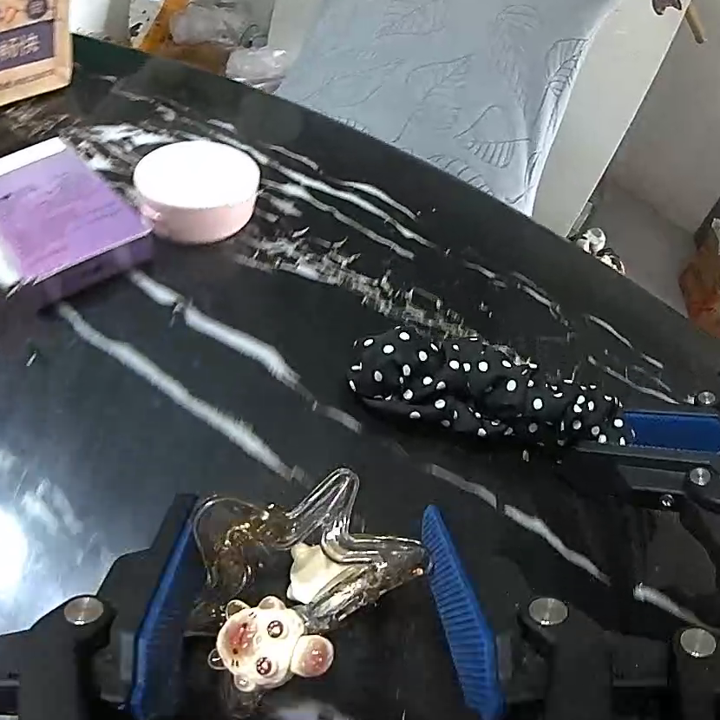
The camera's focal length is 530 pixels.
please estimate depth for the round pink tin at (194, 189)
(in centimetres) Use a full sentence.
Along the camera's viewing axis, the round pink tin at (194, 189) is 19.3 cm out.

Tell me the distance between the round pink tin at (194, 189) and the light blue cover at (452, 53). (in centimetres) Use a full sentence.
distance from the round pink tin at (194, 189) to the light blue cover at (452, 53) is roughly 65.4 cm

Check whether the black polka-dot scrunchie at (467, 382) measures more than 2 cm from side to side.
yes

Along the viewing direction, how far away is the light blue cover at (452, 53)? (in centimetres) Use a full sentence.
From the lens, the light blue cover at (452, 53) is about 65.5 cm away.

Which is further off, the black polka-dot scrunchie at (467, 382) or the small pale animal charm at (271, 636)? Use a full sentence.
Checking the black polka-dot scrunchie at (467, 382) against the small pale animal charm at (271, 636), the farther from the camera turns out to be the black polka-dot scrunchie.

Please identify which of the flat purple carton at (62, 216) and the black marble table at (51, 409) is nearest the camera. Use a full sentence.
Of the flat purple carton at (62, 216) and the black marble table at (51, 409), nearest the camera position is the black marble table.

